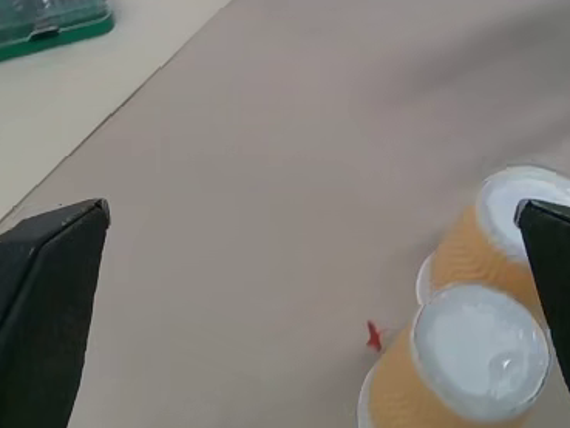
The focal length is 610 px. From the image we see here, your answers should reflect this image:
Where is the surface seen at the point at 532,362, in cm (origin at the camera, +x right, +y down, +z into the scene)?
(8.6, 5.2, 21.8)

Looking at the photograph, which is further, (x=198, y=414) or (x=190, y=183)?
(x=190, y=183)

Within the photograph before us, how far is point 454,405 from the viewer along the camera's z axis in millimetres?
224

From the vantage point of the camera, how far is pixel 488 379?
0.214 metres

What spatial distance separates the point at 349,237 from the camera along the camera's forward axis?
0.355 metres

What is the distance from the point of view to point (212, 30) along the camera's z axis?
47.0cm

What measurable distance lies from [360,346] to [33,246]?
10.15 inches

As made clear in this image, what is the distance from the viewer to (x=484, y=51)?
45.3cm

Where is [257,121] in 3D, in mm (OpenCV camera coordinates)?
(-19, -63, 411)

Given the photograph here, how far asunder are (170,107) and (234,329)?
0.575 ft

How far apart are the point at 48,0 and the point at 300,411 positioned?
357 millimetres

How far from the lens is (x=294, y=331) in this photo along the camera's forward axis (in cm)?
32.0

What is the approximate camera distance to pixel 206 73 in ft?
1.446

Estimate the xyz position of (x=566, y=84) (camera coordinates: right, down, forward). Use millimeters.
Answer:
(199, -92, 433)

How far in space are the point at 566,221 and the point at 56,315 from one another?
7.3cm

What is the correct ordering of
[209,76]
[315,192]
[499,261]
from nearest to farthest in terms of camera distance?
[499,261]
[315,192]
[209,76]

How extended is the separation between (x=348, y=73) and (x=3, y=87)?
0.249m

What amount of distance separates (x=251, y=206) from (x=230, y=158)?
0.041m

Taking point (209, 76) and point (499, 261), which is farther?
point (209, 76)

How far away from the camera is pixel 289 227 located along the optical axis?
359 millimetres

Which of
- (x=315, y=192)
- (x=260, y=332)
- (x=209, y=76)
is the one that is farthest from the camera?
(x=209, y=76)

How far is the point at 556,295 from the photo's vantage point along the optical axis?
0.095 meters

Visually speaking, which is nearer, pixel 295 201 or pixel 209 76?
pixel 295 201
